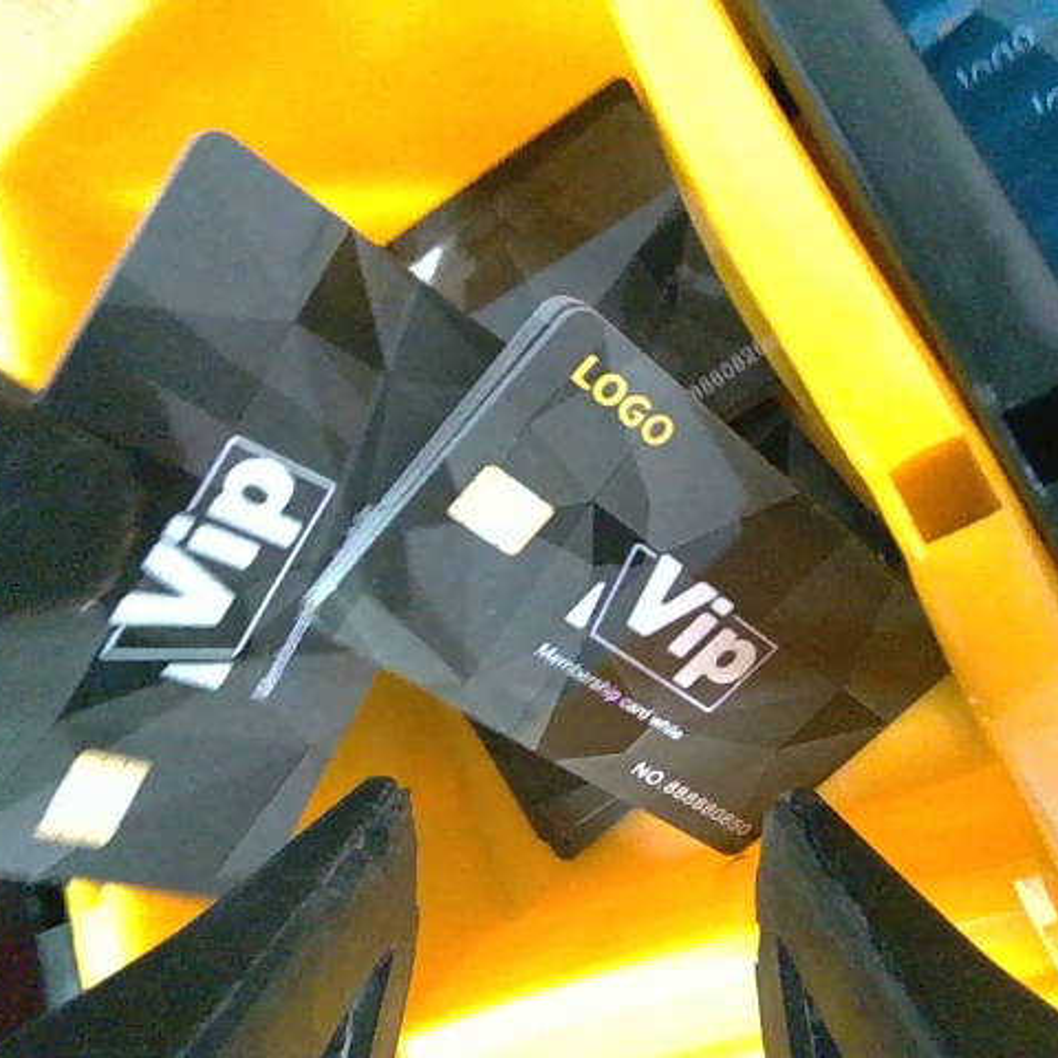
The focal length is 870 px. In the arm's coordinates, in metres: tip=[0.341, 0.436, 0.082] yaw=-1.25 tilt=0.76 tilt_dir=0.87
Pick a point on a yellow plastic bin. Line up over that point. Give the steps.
Yellow plastic bin: pixel (624, 935)
Spot straight below the gripper: (727, 769)
Offset right in the picture: about -0.011 m
Offset up in the picture: about -0.023 m
Picture right, in the arm's axes = (cos(yaw), sin(yaw)) = (cos(-1.25), sin(-1.25)) = (0.315, -0.949)
Picture up, in the arm's axes = (-sin(yaw), cos(yaw)) = (0.949, 0.315)
Move = offset right * picture right + offset up * picture up = -0.011 * (0.315, -0.949) + (-0.023) * (0.949, 0.315) = (-0.025, 0.003) m
New position = tip + move = (0.341, 0.436) + (-0.025, 0.003) = (0.316, 0.439) m
Length of the move = sqrt((-0.025)^2 + 0.003^2) = 0.025 m
Lined up before moving (within 0.02 m)? 0.025 >= 0.02, so no
